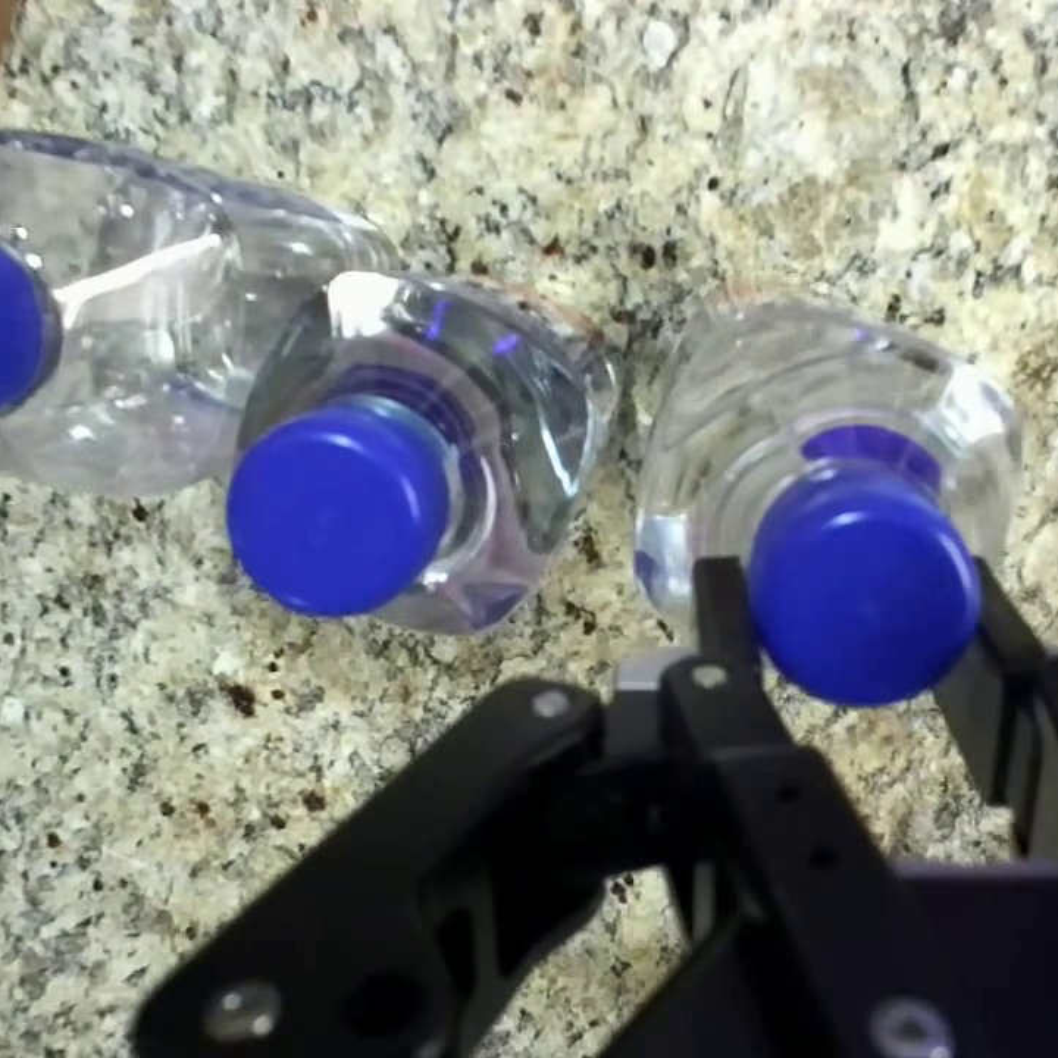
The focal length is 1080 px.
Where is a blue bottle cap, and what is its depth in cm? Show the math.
Pixel: (863, 575)
Opposite edges: (838, 472), (889, 701)
Span in pixels = sqrt((889 - 838)**2 + (701 - 472)**2) = 235 px
Physical span ~ 3.1 cm
Depth = focal length * physical span / span in pixels = 1080 * 3.1 / 235 = 14.2 cm
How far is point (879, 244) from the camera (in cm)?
31.7
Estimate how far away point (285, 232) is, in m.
0.225
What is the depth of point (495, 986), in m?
0.105
